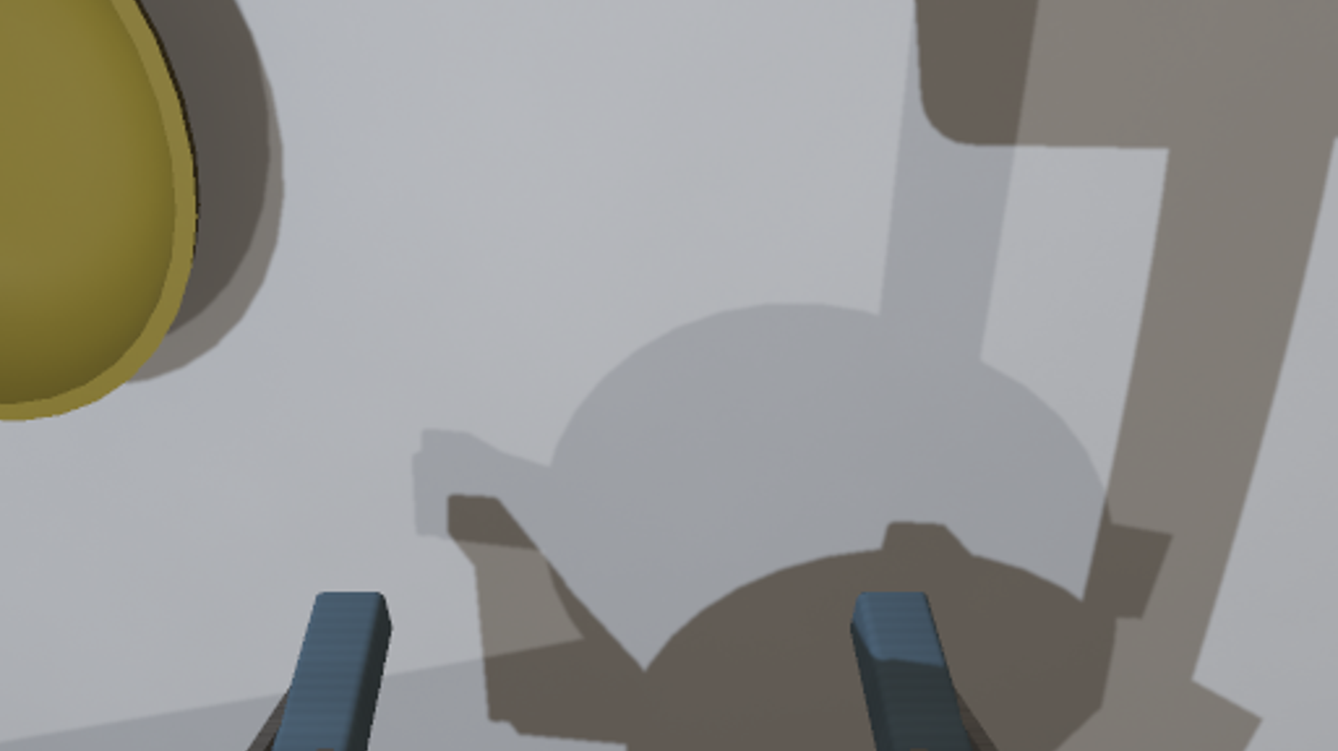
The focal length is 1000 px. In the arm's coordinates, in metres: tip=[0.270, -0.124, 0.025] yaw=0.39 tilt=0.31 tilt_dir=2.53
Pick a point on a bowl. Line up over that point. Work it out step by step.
Bowl: at (14, 136)
Going straight down, the gripper lands at: (651, 498)
Gap right in the picture ≈ -0.099 m
Gap up in the picture ≈ 0.058 m
Picture right, in the arm's axes = (cos(yaw), sin(yaw)) = (cos(0.39), sin(0.39)) = (0.925, 0.380)
Picture up, in the arm's axes = (-sin(yaw), cos(yaw)) = (-0.380, 0.925)
Move = gap right × picture right + gap up × picture up = -0.099 × (0.925, 0.380) + 0.058 × (-0.380, 0.925) = (-0.114, 0.016) m
Target = tip + move = (0.270, -0.124) + (-0.114, 0.016) = (0.156, -0.108) m
Length of the move = √((-0.114)² + 0.016²) = 0.115 m
Lined up before moving (within 0.02 m)? 0.115 ≥ 0.02, so no
